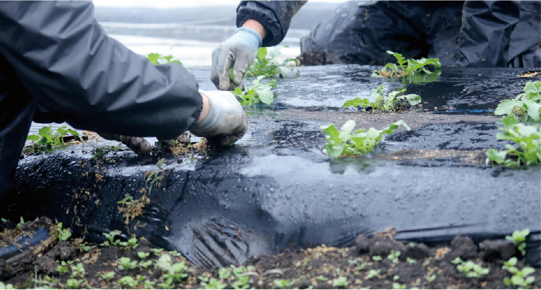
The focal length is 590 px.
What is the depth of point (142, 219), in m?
0.90
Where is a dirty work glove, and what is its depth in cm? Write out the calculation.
Position in the image: (234, 58)
Opposite edges: (216, 87), (252, 29)
Apparent size = sqrt((252 - 216)**2 + (87 - 29)**2) = 68 px
Actual size ~ 15.6 cm
Depth = focal length * actual size / apparent size = 590 * 15.6 / 68 = 135.4 cm
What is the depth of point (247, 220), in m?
0.85
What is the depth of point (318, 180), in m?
0.85
